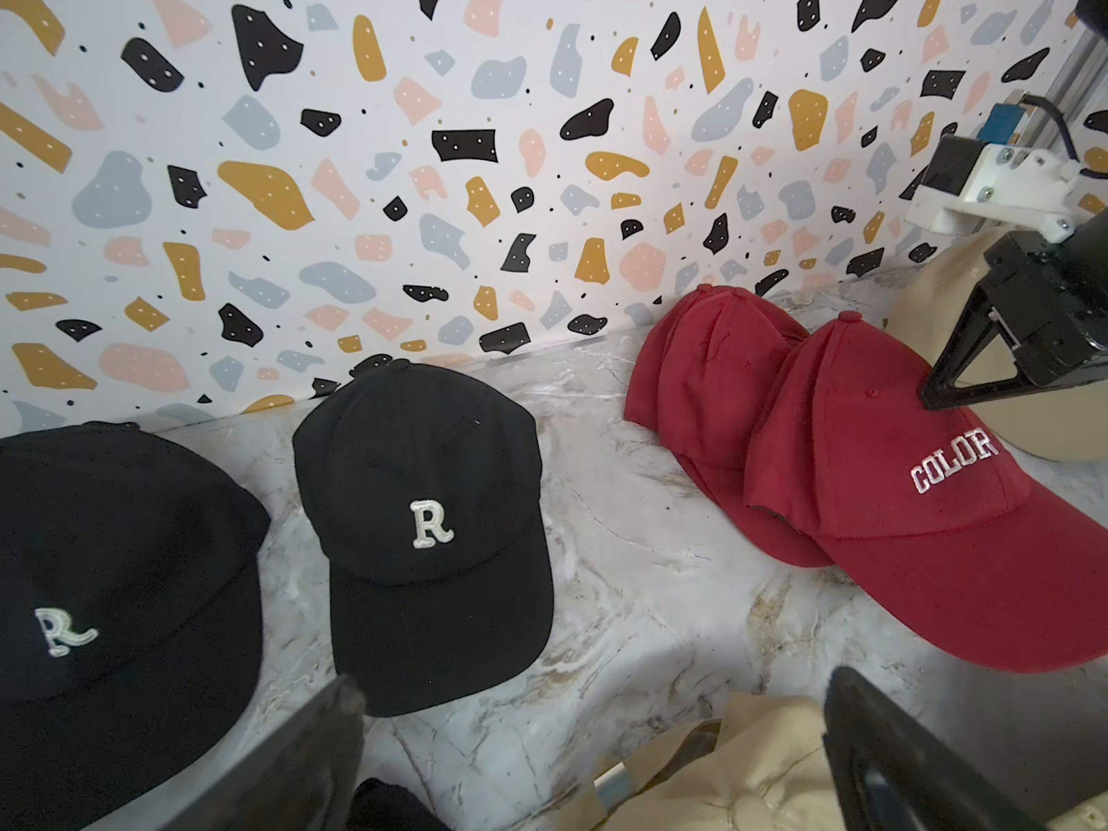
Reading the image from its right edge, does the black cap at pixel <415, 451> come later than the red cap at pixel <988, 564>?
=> Yes.
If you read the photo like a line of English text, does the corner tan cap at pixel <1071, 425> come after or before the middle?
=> After.
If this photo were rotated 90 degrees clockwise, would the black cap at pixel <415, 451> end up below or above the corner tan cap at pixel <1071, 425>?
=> Above.
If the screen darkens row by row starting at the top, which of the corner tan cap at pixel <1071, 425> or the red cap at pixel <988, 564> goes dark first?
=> The corner tan cap.
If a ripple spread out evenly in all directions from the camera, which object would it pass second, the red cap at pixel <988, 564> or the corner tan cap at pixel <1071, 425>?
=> The corner tan cap.
